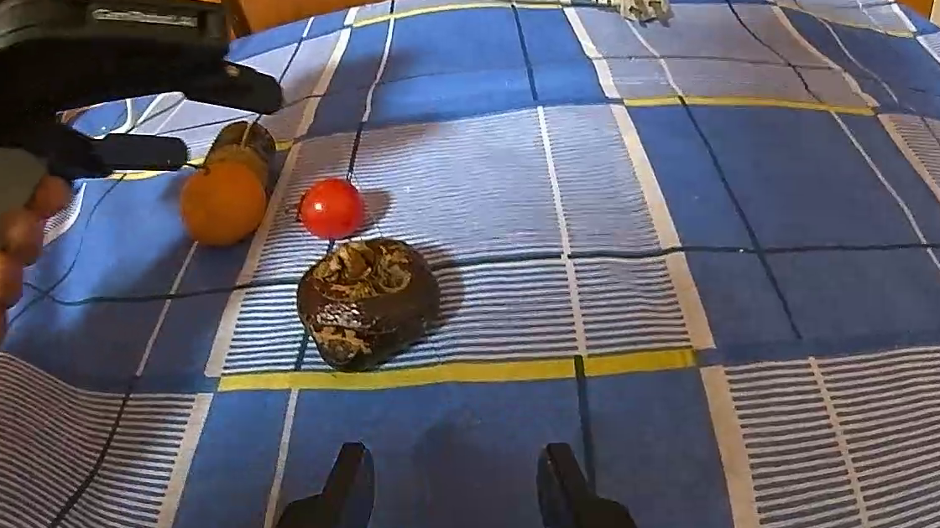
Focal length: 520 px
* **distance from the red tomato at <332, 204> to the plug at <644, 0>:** 27 cm.
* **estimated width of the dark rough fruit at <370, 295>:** 4 cm.
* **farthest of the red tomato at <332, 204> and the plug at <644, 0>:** The plug.
